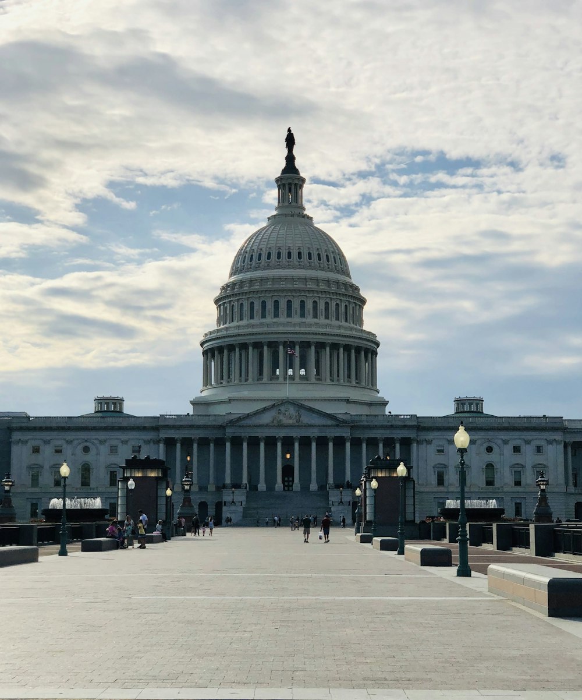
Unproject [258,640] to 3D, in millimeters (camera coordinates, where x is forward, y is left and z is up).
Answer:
(17969, 533, -4783)

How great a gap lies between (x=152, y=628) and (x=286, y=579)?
12.5 meters

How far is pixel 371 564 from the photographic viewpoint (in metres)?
40.6

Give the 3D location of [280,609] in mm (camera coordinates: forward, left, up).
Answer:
(22688, 224, -5397)

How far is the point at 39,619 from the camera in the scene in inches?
812

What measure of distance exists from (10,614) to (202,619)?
404 cm

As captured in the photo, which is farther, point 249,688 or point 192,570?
point 192,570

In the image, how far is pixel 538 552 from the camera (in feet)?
158

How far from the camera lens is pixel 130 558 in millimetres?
44406

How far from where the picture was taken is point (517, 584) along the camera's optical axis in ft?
78.3

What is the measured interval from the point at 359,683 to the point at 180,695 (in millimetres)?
2430

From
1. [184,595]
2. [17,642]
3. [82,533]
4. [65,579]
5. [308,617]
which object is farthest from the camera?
[82,533]

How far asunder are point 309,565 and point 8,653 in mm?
24066

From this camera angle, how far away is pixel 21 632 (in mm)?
18750

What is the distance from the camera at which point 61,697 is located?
13.2 meters

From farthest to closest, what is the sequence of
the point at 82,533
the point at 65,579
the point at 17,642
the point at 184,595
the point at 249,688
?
1. the point at 82,533
2. the point at 65,579
3. the point at 184,595
4. the point at 17,642
5. the point at 249,688

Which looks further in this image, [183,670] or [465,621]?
[465,621]

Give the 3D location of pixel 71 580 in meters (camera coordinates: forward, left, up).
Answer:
(31.19, 6.27, -6.59)

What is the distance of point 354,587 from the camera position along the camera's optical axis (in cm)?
2862

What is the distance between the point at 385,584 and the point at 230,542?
129 feet

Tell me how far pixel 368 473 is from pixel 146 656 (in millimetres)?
59366

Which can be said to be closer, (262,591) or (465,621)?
(465,621)

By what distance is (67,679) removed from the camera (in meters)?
14.4
